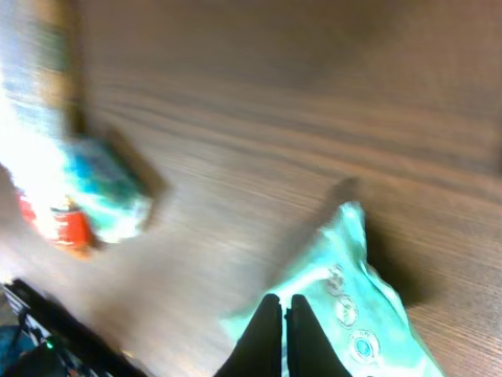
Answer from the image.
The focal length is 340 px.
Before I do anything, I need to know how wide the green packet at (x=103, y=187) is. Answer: Best guess: 4.7 cm.
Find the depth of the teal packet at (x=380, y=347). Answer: 14.0 cm from the camera.
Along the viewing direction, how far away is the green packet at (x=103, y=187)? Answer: The depth is 25.1 cm.
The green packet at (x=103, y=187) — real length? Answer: Looks like 8.7 cm.
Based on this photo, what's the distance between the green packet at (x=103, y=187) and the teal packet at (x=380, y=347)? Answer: Best guess: 21.6 cm.
